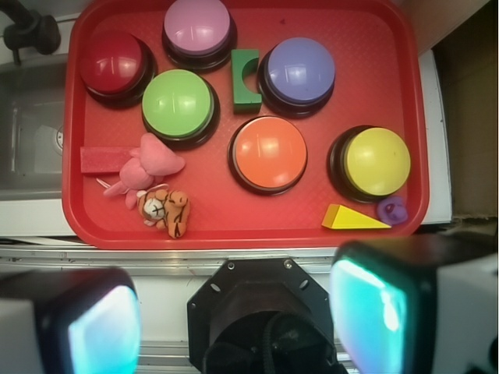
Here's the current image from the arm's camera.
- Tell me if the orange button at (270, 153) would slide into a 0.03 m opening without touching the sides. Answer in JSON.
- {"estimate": false}
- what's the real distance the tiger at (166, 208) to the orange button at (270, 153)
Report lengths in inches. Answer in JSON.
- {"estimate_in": 4.6}
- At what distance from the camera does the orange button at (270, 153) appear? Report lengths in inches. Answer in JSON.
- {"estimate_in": 10.0}
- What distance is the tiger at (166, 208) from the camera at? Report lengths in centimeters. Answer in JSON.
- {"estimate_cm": 25.6}
